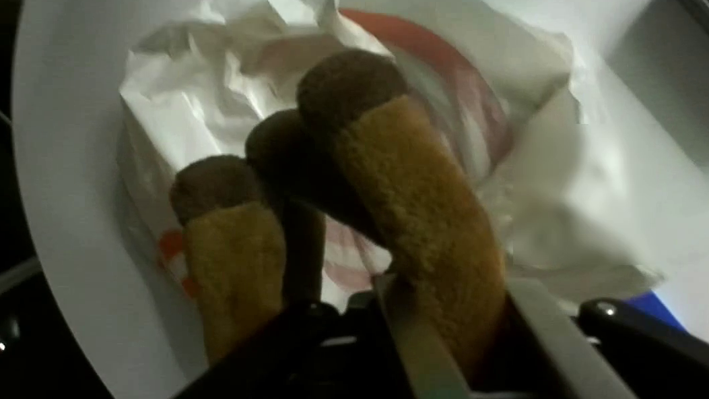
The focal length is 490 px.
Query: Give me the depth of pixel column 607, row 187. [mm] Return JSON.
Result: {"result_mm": 294}
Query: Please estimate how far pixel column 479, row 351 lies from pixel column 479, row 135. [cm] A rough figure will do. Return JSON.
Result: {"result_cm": 32}
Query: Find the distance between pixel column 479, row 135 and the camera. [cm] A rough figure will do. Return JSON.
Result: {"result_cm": 41}
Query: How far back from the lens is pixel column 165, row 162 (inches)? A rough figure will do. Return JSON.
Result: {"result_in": 15}
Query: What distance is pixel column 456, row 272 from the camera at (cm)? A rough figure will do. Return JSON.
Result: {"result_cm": 11}
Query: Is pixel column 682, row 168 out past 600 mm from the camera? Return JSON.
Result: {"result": false}
